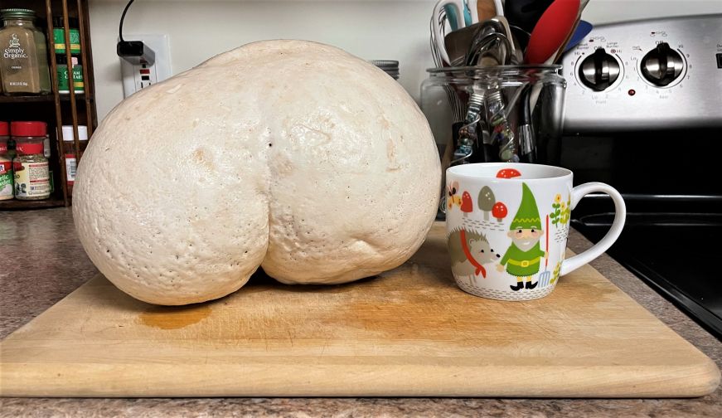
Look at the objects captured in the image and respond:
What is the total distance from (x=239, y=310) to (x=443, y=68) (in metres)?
0.53

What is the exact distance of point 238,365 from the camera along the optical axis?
0.46 metres

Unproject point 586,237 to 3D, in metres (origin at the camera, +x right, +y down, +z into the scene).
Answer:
(0.38, 0.05, 0.94)

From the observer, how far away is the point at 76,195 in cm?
57

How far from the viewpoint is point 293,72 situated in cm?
61

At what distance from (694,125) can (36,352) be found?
1110 mm

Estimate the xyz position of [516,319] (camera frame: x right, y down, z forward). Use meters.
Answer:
(0.16, 0.11, 0.57)

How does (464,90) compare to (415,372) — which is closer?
(415,372)

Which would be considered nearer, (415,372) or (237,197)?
(415,372)

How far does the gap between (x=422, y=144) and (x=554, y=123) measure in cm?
46

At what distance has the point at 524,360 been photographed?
1.56 ft

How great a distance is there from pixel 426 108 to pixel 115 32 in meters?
0.69

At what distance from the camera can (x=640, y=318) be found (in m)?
0.57

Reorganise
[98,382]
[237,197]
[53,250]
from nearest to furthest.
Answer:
[98,382] → [237,197] → [53,250]

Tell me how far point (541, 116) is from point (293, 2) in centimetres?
57

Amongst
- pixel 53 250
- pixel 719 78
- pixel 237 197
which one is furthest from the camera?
pixel 719 78

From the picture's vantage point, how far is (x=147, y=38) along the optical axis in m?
1.18

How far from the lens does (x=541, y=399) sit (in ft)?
1.52

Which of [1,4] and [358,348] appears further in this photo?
[1,4]

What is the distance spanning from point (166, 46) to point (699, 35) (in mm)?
1059

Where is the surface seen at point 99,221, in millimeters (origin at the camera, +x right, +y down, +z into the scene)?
(-259, 13, 550)

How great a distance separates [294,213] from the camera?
58 centimetres

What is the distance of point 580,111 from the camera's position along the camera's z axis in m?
1.06
